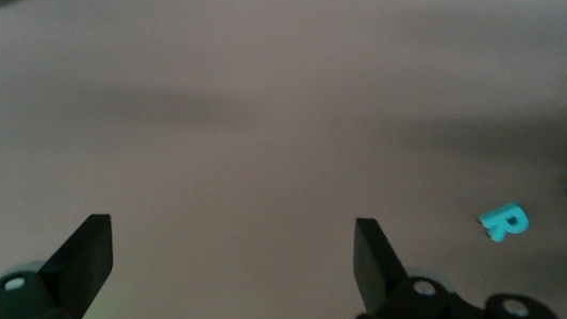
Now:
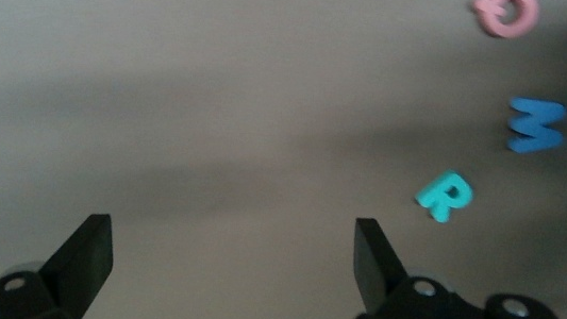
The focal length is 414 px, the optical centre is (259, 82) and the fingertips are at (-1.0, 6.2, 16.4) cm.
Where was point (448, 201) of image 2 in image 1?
[506, 226]
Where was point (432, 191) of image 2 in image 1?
[495, 217]
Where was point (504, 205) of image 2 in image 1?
[552, 239]
